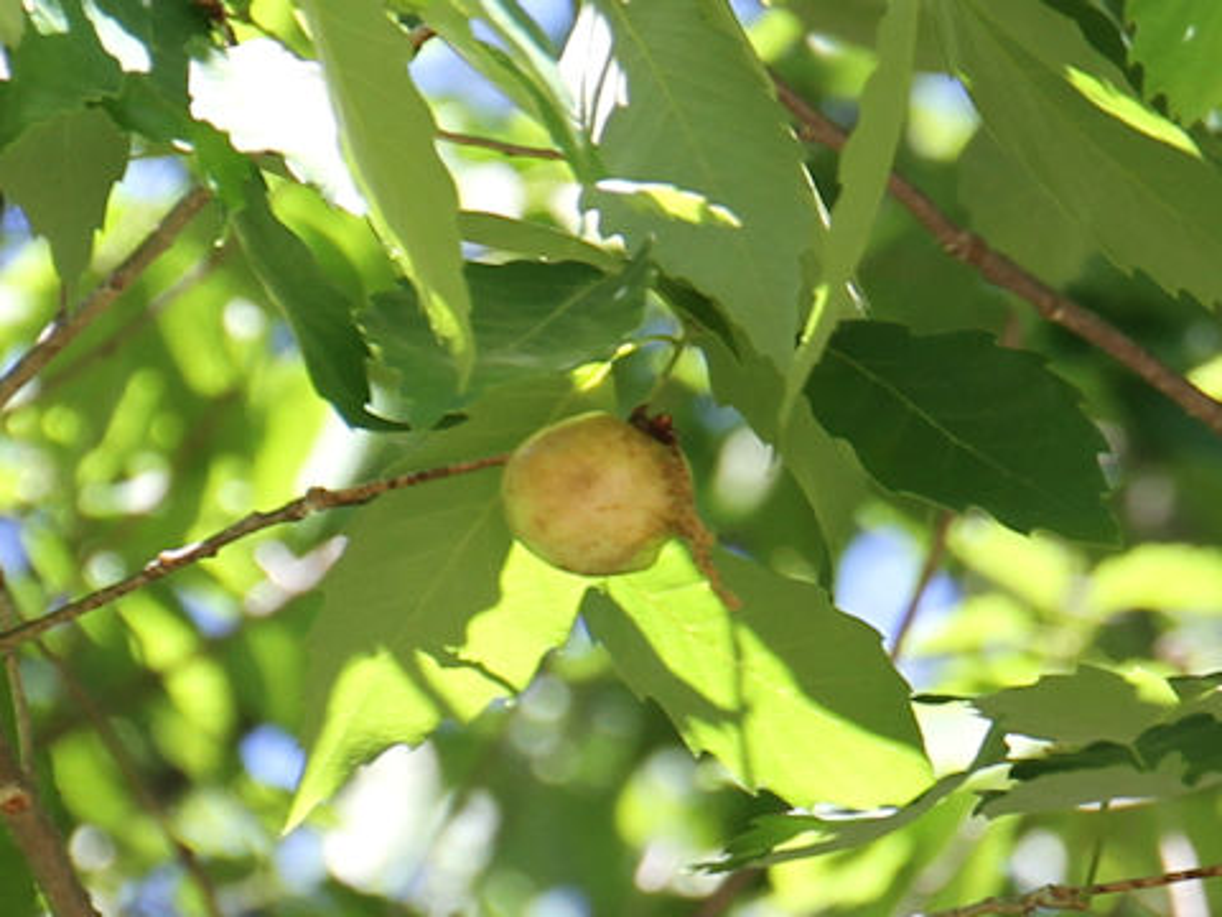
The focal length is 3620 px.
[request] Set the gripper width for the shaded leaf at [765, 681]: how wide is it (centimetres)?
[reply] 3.2 cm
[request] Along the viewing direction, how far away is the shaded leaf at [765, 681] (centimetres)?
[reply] 58.9 cm
